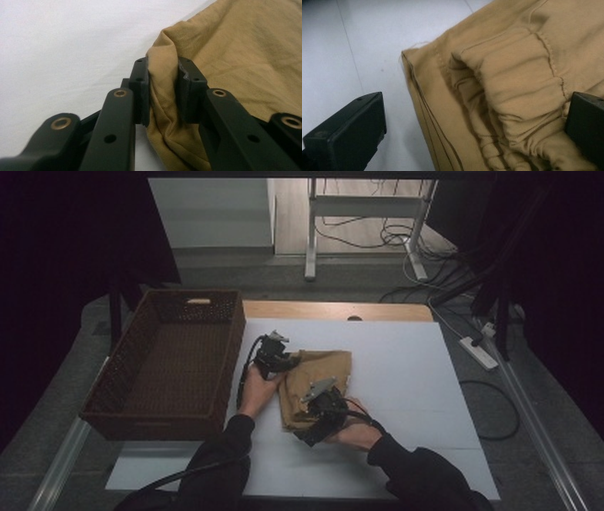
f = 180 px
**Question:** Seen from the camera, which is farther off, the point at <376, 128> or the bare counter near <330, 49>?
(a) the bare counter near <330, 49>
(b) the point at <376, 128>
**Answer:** a

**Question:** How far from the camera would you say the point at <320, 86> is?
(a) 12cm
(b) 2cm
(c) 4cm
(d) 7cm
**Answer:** a

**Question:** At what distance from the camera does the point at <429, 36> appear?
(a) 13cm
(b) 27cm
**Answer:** a

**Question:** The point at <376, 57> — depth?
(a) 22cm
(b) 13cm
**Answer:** b

